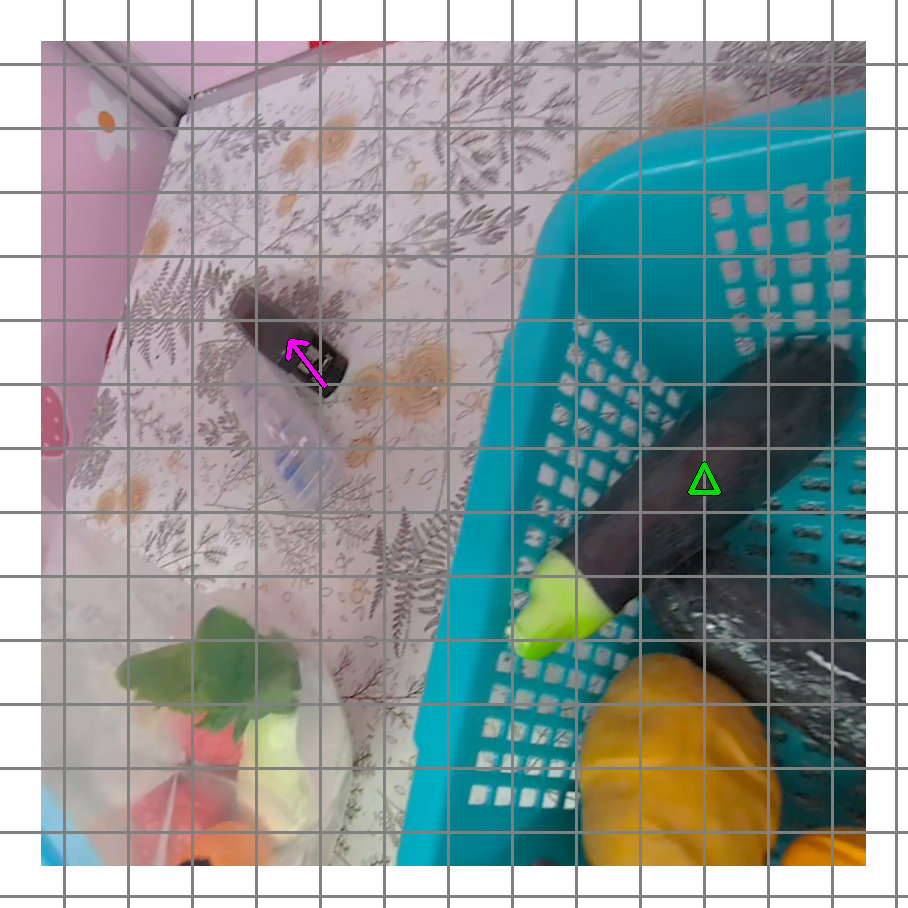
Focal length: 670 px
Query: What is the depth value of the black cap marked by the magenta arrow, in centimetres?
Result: 40.8 centimetres
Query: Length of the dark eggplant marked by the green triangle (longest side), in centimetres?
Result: 15.6 centimetres
